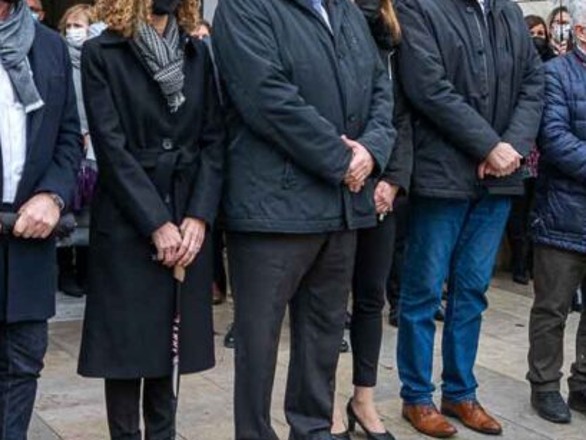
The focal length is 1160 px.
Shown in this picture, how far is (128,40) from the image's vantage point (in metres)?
3.86

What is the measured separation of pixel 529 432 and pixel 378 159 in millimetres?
1525

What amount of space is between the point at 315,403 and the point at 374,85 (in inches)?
48.6

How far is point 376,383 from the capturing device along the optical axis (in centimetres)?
530

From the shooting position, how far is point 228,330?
6.60 metres

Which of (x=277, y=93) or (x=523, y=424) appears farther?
(x=523, y=424)

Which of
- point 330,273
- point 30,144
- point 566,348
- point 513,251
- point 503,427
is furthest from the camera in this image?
point 513,251

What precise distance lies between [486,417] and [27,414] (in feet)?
6.83

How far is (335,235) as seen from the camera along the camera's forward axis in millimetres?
4348

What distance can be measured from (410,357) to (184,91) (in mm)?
1711

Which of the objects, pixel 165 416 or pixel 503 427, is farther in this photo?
pixel 503 427

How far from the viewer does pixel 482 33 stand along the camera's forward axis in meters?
4.92

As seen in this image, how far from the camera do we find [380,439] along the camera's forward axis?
4.81 meters

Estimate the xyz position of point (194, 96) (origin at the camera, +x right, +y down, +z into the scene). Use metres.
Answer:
(-0.35, -0.43, 4.02)

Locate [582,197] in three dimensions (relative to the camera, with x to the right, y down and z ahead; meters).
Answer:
(1.23, -0.10, 5.11)

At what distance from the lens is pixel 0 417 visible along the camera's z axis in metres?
3.80

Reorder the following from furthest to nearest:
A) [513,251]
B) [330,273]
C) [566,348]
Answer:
[513,251], [566,348], [330,273]

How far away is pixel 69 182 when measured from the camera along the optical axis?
3.83m

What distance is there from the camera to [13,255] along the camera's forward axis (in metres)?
3.70

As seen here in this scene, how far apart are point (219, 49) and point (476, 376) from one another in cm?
256

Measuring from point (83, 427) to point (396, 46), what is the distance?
6.81 ft

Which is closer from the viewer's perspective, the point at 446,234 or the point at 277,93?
the point at 277,93

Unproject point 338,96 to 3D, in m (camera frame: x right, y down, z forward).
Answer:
(0.17, -0.46, 4.28)
